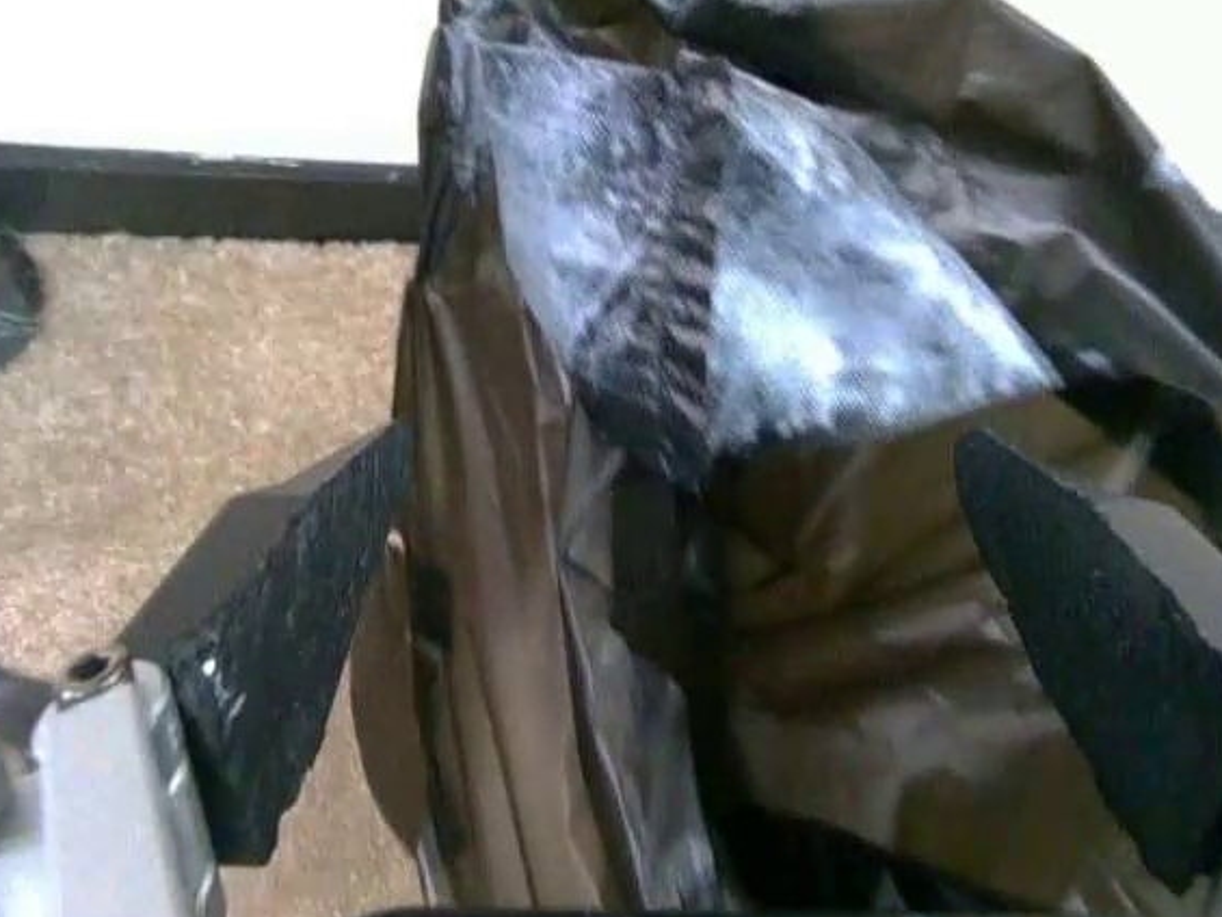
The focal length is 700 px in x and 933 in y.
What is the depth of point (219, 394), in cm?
39.9
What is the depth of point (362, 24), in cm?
34.6
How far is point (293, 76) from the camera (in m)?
0.361
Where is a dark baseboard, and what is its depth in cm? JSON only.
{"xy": [174, 189], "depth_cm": 39.1}
